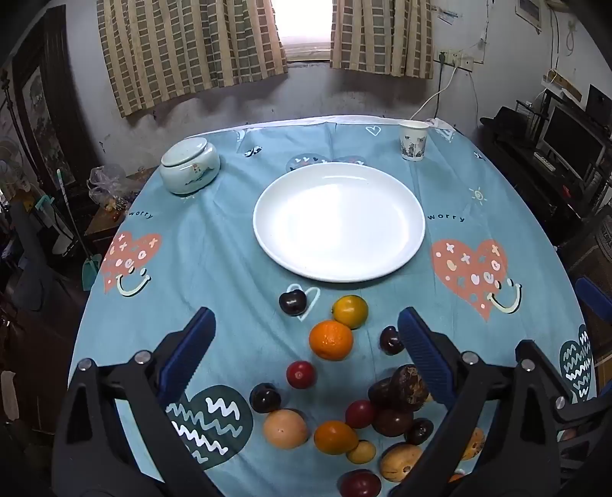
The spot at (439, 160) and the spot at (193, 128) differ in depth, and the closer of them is the spot at (439, 160).
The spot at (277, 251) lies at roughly 312 mm from the camera.
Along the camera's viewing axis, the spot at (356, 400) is 203 mm out.
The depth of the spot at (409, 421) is 159 mm.
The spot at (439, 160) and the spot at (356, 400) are 509 mm apart.
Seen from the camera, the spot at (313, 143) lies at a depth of 522 mm.
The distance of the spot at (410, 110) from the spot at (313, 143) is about 822 mm.
